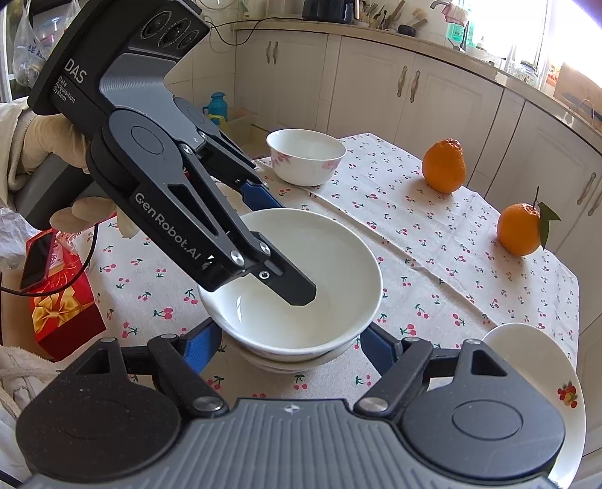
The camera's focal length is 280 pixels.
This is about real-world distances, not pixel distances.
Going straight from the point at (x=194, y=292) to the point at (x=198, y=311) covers 20 millimetres.
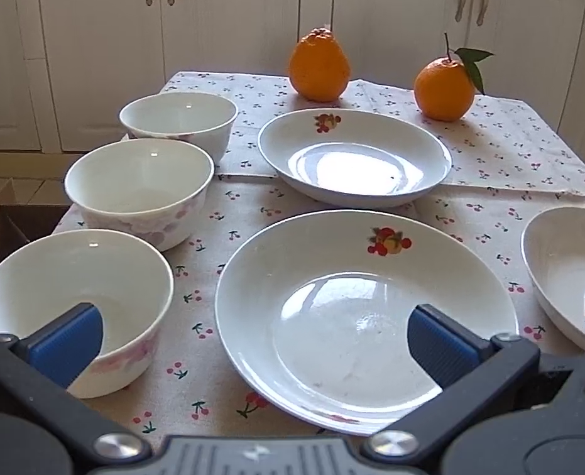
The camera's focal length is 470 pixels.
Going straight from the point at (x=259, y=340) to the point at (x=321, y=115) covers 301 millimetres.
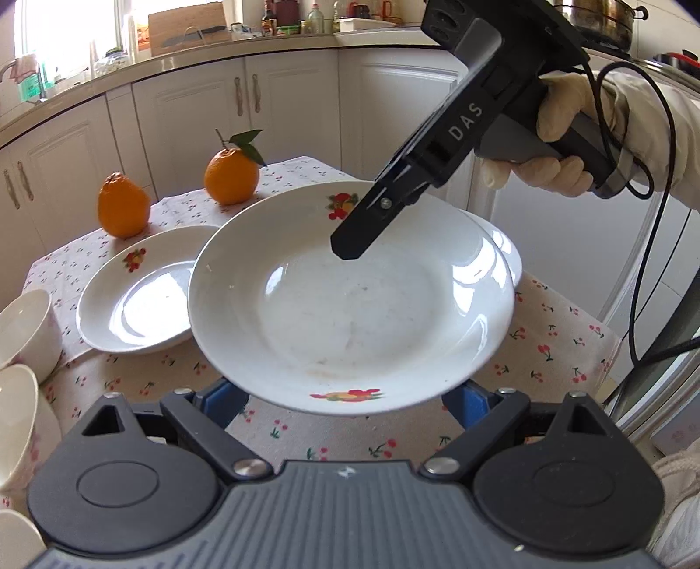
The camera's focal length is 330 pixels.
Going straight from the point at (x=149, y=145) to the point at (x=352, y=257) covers 1015 millimetres.
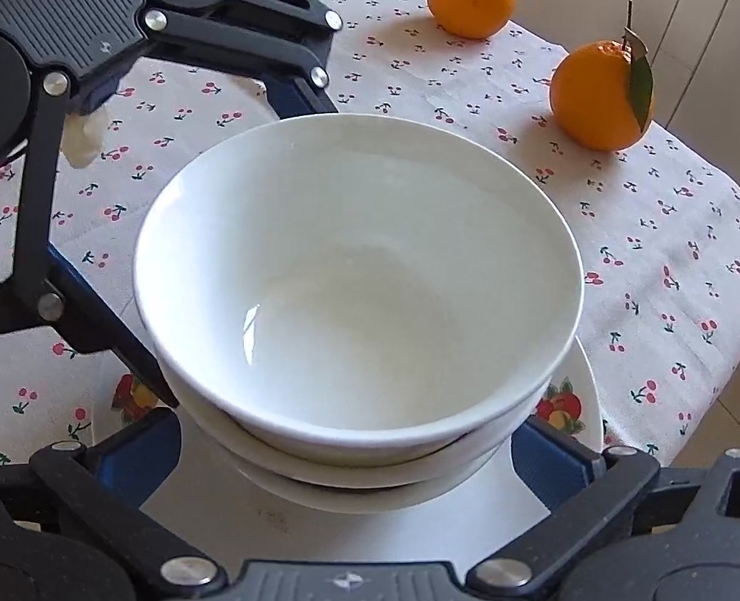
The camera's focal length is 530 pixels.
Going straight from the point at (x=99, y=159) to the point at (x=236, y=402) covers 271 millimetres.
